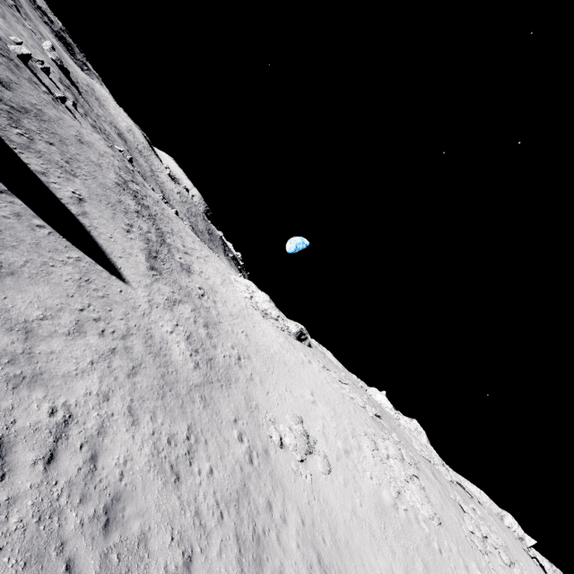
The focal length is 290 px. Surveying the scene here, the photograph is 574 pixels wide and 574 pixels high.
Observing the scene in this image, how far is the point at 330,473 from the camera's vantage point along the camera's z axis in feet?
61.7

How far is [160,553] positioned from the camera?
7301mm

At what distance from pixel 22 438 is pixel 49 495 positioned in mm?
1463

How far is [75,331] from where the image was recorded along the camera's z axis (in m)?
10.7

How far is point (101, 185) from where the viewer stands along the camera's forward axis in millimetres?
23516

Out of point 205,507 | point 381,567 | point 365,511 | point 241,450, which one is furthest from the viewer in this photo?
point 365,511

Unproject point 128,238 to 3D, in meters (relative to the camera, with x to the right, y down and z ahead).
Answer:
(-11.74, -3.62, 21.28)

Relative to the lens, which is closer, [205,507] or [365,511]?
[205,507]

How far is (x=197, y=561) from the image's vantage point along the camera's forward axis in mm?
7949

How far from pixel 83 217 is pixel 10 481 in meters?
15.8

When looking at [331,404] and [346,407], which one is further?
[346,407]

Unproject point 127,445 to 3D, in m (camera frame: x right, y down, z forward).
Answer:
(-4.96, 4.93, 8.95)

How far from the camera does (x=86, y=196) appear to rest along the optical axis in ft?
64.3

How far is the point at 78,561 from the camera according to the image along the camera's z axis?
19.0 ft

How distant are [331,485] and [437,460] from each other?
24.4 m

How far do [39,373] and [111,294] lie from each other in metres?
6.91

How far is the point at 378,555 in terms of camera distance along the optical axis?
1581 cm

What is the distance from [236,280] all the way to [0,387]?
3721cm

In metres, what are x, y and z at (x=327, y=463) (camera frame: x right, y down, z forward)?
(2.72, 11.75, 19.14)

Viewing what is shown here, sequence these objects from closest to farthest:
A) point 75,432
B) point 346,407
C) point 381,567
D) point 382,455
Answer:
1. point 75,432
2. point 381,567
3. point 382,455
4. point 346,407

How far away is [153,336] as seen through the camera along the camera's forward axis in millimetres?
15250

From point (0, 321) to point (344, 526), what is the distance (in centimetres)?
1828

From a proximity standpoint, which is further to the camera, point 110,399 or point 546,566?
point 546,566
